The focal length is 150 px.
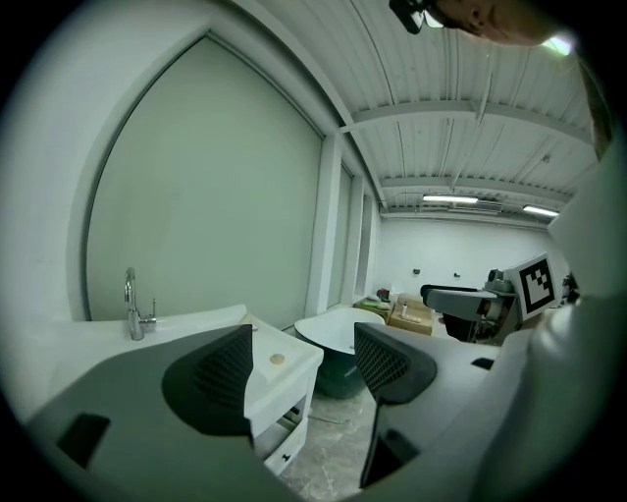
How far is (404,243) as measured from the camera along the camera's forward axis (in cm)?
370.2

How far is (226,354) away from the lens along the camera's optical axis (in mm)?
60

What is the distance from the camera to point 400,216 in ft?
11.83

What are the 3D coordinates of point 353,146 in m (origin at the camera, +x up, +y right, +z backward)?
(1.481, 0.577, -1.827)

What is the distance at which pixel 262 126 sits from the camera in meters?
0.82

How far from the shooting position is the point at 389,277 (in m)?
3.83

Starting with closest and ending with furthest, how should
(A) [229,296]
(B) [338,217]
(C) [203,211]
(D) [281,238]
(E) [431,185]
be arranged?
(C) [203,211], (A) [229,296], (D) [281,238], (B) [338,217], (E) [431,185]

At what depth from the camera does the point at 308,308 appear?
4.668 feet

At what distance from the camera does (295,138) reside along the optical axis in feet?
3.66

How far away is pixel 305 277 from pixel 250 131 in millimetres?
1262

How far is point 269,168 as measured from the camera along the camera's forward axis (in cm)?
93.0

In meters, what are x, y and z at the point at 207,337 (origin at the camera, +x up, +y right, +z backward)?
(-0.044, -0.054, -0.060)

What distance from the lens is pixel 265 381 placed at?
319 millimetres

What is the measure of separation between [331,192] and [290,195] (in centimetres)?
46.3

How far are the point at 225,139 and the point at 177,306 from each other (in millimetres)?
898

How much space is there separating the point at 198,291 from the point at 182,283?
0.296 ft

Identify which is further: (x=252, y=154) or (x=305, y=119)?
(x=305, y=119)

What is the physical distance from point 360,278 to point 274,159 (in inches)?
103.78

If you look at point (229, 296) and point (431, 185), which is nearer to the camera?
point (229, 296)

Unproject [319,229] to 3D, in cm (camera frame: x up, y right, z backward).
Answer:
(21.0, 5.7, -143.1)

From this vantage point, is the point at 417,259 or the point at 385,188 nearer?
the point at 385,188

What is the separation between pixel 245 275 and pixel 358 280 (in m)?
2.52

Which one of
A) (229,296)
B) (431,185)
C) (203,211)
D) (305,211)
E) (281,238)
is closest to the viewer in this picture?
(203,211)
